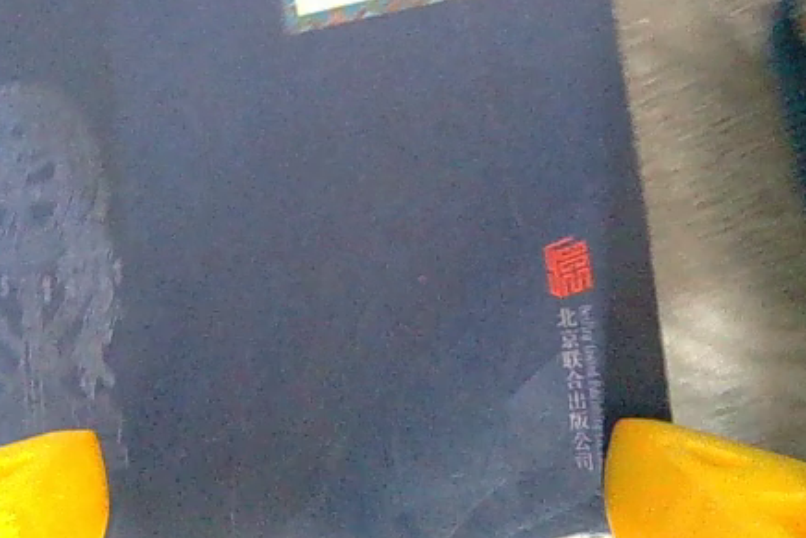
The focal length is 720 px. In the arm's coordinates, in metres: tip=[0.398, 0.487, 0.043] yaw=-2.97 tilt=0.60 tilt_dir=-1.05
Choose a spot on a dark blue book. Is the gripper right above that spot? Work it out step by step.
Dark blue book: at (252, 206)
Spot straight below the gripper: (377, 440)
Offset right in the image: about -0.017 m
Offset up in the image: about 0.034 m
Image right, in the arm's axes = (cos(yaw), sin(yaw)) = (cos(-2.97), sin(-2.97)) = (-0.985, -0.171)
Image up, in the arm's axes = (-sin(yaw), cos(yaw)) = (0.171, -0.985)
Move = offset right * image right + offset up * image up = -0.017 * (-0.985, -0.171) + 0.034 * (0.171, -0.985) = (0.023, -0.031) m
New position = tip + move = (0.398, 0.487) + (0.023, -0.031) = (0.421, 0.456) m
Length of the move = sqrt(0.023^2 + (-0.031)^2) = 0.039 m
Lined up (within 0.02 m)? 0.039 >= 0.02, so no
